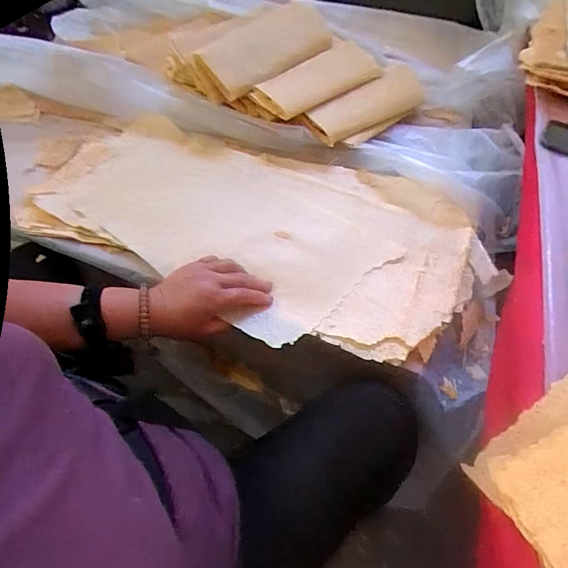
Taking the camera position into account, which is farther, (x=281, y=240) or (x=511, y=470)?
(x=281, y=240)

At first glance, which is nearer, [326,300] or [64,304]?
[64,304]

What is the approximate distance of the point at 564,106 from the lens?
2.189ft

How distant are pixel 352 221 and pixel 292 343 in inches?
9.60

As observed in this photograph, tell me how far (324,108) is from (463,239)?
0.337m

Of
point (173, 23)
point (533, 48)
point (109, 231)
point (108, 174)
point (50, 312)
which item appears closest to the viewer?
point (50, 312)

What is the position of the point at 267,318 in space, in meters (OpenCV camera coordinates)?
(-0.022, 0.045, 0.534)

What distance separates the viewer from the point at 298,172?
716mm

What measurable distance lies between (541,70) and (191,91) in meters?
0.621

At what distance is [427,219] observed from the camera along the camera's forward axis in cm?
67.6

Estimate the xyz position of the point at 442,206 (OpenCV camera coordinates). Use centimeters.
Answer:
(25.9, -12.6, 67.6)

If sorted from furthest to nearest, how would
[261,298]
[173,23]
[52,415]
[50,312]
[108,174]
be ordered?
[173,23] > [108,174] > [261,298] > [50,312] > [52,415]

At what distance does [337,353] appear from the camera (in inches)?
20.64

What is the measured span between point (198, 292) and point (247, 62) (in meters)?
0.495

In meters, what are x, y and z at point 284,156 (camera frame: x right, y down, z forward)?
(0.002, -0.226, 0.734)

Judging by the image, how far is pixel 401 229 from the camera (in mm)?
643

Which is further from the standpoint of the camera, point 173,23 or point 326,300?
point 173,23

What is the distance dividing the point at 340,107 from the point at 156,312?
1.651 feet

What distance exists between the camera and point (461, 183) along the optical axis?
26.56 inches

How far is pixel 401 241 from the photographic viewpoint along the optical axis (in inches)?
24.69

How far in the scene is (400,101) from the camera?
2.656 feet

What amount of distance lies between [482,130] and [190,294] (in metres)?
0.633

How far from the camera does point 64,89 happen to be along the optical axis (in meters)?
0.771
